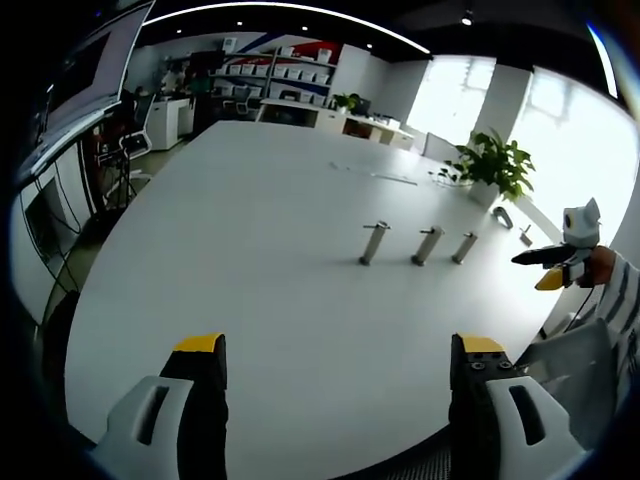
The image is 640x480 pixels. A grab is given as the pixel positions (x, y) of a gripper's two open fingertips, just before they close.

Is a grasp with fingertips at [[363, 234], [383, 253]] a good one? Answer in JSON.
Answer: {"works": true}

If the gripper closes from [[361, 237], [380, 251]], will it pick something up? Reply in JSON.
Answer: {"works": true}

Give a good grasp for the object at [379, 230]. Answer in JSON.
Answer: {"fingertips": [[363, 235], [380, 253]]}

